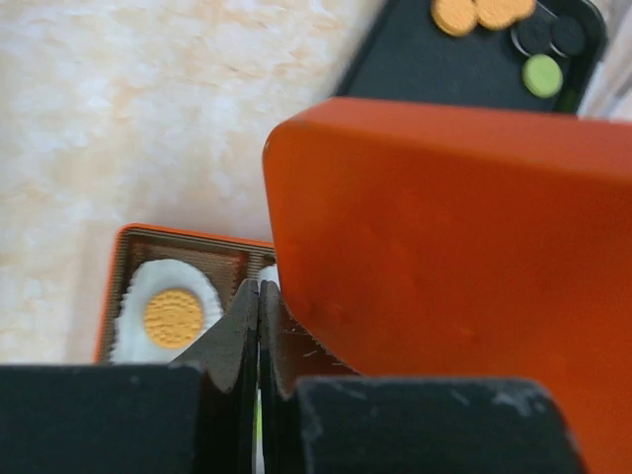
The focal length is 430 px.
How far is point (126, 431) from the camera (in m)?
0.03
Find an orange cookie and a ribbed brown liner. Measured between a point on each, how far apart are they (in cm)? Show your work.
Orange cookie: at (173, 315), depth ≈ 34.9 cm
Ribbed brown liner: at (230, 262), depth ≈ 36.4 cm
Gap across the image ≈ 6.3 cm
Depth gap = 36.4 − 34.9 = 1.5 cm
Total distance = √(gap across the image² + depth gap²) = √(6.3² + 1.5²) = 6.5 cm
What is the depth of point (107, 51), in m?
0.37
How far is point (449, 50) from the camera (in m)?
0.45
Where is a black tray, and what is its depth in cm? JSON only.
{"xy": [417, 64], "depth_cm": 44.2}
